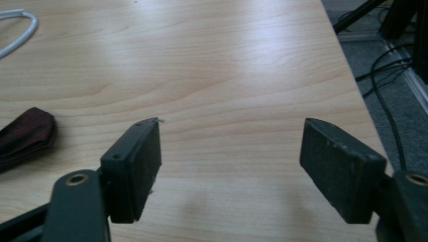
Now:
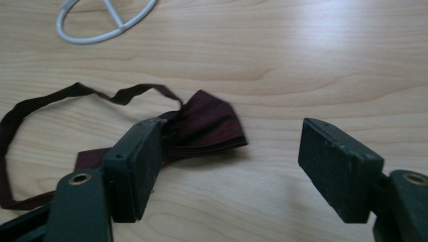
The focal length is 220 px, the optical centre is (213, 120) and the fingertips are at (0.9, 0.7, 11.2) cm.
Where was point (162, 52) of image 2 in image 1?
[19, 80]
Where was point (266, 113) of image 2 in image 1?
[93, 121]
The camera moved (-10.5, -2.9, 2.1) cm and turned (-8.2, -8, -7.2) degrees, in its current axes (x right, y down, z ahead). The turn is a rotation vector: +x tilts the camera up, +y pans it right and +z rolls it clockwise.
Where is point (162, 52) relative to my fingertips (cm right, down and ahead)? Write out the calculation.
In image 1: (19, 80)
Lens distortion: small
Without the rotation = (19, 80) rotated by (8.2, 8, 7.2) degrees = (69, 31)
Disparity in x = 69 - 162 = -93 px
Pixels from centre = 69 - 213 = -144 px
Depth = (focal length * move right - pixels from centre * move ahead) / disparity = (220 * (-10.5) - (-144) * 2.1) / (-93) = (-2310 - (-302.4)) / (-93) = -2007.6 / (-93) = 21.6 cm
Right of the camera = (x - centre x) * depth / focal length = (162 - 213) * 21.6 / 220 = -5.0 cm
Down from the camera = (y - centre y) * depth / focal length = (52 - 120) * 21.6 / 220 = -6.7 cm
Offset = (right, down, depth) - fingertips = (-5.0, -6.7, 21.6) - (0.9, 0.7, 11.2) = (-5.9, -7.4, 10.4) cm
Between the fingers? no
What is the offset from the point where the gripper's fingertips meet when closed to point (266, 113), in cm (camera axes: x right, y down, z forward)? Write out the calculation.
In image 1: (93, 121)
Lens distortion: small
Without the rotation = (93, 121) rotated by (8.2, 8, 7.2) degrees = (132, 78)
Disparity in x = 132 - 266 = -134 px
Pixels from centre = 132 - 213 = -81 px
Depth = (focal length * move right - pixels from centre * move ahead) / disparity = (220 * (-10.5) - (-81) * 2.1) / (-134) = (-2310 - (-170.1)) / (-134) = -2139.9 / (-134) = 16.0 cm
Right of the camera = (x - centre x) * depth / focal length = (266 - 213) * 16.0 / 220 = 3.9 cm
Down from the camera = (y - centre y) * depth / focal length = (113 - 120) * 16.0 / 220 = -0.5 cm
Offset = (right, down, depth) - fingertips = (3.9, -0.5, 16.0) - (0.9, 0.7, 11.2) = (3.0, -1.2, 4.8) cm
Between the fingers? no
